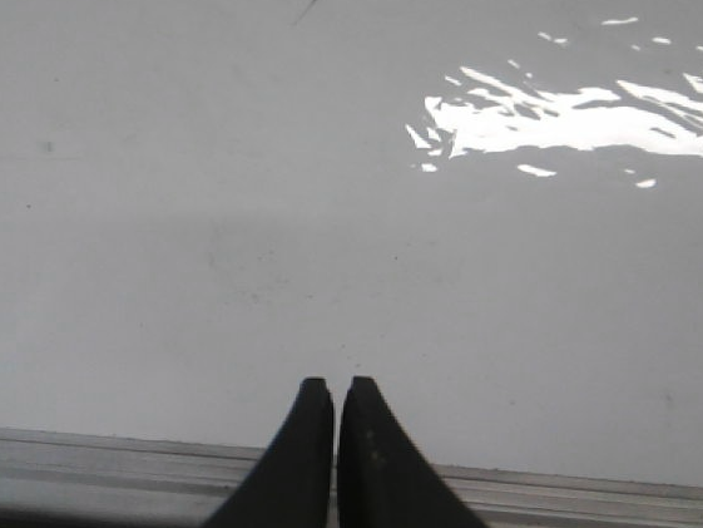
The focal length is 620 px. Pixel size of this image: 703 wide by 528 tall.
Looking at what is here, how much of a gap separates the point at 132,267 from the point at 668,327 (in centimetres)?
14.3

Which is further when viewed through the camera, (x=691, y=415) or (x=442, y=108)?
(x=442, y=108)

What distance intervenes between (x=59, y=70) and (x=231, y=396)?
0.374 ft

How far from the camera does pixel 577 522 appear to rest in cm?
14.9

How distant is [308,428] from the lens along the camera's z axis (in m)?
0.092

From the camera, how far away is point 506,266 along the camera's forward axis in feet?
0.547

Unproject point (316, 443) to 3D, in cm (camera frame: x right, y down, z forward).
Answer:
(-0.5, 2.5, 8.9)

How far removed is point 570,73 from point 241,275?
109 mm

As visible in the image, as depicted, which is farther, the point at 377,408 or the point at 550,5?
the point at 550,5

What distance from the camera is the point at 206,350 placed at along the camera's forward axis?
0.550 ft

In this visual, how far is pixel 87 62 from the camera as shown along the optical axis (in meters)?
0.189

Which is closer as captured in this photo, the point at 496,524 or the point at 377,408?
the point at 377,408

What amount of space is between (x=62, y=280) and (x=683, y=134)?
0.176 m

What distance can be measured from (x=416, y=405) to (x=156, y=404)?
0.069 m

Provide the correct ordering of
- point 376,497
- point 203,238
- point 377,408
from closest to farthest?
1. point 376,497
2. point 377,408
3. point 203,238

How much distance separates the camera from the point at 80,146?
183 mm

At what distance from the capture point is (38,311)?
0.566 feet

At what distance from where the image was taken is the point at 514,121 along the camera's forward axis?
0.174 m

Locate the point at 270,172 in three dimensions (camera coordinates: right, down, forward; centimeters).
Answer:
(-2.4, -2.6, 17.7)

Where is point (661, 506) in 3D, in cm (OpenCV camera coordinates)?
(7.3, 5.7, 15.0)

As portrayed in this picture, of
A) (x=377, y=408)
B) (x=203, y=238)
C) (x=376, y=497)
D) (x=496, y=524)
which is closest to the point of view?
(x=376, y=497)

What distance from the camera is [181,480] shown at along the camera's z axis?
0.505ft

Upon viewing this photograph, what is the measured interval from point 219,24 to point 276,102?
0.106 ft
